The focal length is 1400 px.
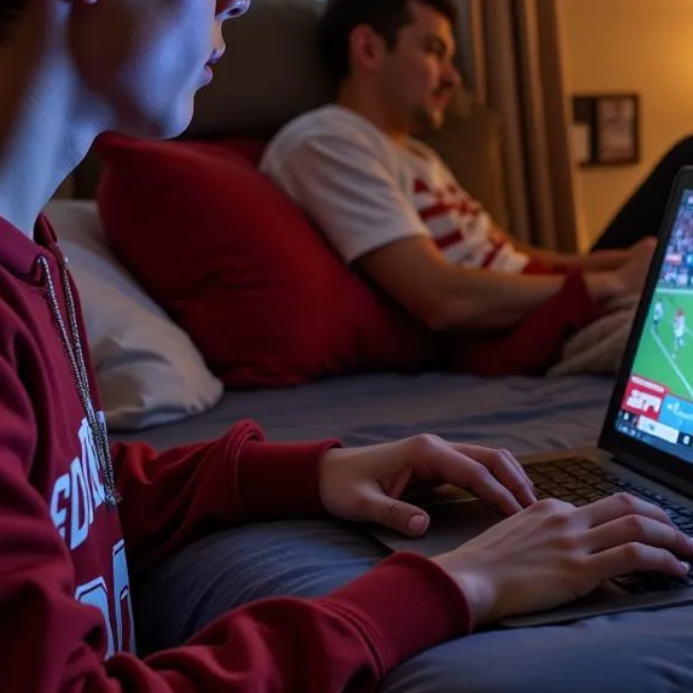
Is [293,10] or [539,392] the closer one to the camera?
[539,392]

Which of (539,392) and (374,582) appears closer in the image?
(374,582)

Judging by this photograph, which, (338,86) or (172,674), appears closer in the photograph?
(172,674)

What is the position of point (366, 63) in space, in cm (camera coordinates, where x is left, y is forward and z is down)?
(-3, 232, -47)

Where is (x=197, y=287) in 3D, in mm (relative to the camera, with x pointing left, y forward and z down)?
(205, 1950, -81)

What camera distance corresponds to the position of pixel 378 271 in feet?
6.80

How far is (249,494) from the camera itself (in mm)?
1153

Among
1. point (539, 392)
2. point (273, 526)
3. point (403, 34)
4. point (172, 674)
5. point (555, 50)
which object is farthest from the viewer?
point (555, 50)

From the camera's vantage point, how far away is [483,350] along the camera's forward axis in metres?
2.03

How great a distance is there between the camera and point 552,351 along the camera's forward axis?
77.7 inches

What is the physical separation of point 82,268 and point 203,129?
1.79 ft

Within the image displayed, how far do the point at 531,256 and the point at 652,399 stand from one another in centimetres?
130

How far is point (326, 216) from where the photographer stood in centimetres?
209

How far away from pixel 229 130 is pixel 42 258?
146cm

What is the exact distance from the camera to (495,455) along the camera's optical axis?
1.05 metres

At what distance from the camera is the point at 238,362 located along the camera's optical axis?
6.25 feet

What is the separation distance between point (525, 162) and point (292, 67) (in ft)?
2.75

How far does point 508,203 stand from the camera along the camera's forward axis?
3.04 meters

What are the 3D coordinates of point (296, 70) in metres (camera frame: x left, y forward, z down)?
(0.09, 2.40, -0.48)

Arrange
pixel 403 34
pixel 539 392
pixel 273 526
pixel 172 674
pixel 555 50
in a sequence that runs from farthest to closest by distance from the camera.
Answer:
1. pixel 555 50
2. pixel 403 34
3. pixel 539 392
4. pixel 273 526
5. pixel 172 674

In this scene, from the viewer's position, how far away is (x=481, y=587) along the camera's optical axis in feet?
2.82

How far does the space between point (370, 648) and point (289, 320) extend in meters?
1.14

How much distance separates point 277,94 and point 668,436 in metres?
1.32
